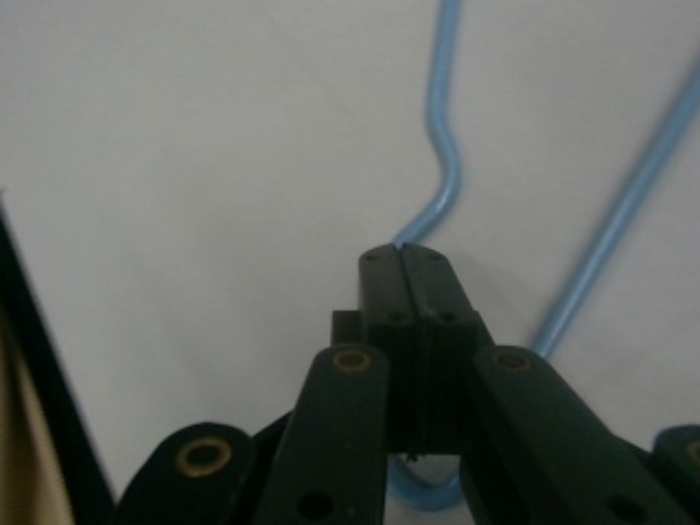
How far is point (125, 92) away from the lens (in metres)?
0.155

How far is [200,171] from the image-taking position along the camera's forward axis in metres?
0.139

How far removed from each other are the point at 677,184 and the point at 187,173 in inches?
4.90

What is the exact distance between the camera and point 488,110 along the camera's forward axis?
4.56 inches

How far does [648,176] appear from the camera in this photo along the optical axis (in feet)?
0.333

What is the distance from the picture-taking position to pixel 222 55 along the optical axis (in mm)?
146

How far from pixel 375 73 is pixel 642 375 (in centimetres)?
9.6

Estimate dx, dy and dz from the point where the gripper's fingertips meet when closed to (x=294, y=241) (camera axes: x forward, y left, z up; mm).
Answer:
(12, 25, 12)

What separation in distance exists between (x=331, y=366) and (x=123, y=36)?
15.2 centimetres

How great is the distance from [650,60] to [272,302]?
4.18 inches

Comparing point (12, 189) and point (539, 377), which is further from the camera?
point (12, 189)

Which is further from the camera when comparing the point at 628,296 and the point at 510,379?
the point at 628,296

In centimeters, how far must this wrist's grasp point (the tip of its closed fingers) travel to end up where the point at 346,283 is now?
1.2

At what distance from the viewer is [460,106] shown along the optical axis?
0.118 m

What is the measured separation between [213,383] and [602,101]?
116 mm

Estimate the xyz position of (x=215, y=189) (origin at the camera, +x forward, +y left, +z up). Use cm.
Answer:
(13.6, 3.8, 2.1)

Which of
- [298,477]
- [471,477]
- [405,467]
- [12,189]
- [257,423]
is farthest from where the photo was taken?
[12,189]

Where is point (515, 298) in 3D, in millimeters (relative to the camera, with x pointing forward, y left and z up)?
(104, -36, -8)

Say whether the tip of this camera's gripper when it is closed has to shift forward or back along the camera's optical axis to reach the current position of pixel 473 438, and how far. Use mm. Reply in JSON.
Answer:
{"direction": "back", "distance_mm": 40}

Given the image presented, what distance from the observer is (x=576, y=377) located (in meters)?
0.097

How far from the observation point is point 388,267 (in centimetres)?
9.0

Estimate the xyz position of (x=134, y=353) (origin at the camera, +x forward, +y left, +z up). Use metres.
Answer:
(0.132, 0.059, -0.025)

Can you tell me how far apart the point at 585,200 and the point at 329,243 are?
60 millimetres

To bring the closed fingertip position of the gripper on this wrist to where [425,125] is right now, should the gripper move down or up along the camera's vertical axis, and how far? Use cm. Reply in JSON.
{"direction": "up", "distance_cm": 4.1}

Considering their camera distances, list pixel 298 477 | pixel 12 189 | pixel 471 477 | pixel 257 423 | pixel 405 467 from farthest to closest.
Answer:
pixel 12 189, pixel 257 423, pixel 405 467, pixel 471 477, pixel 298 477

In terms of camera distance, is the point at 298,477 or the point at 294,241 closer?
the point at 298,477

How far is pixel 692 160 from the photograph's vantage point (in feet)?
0.327
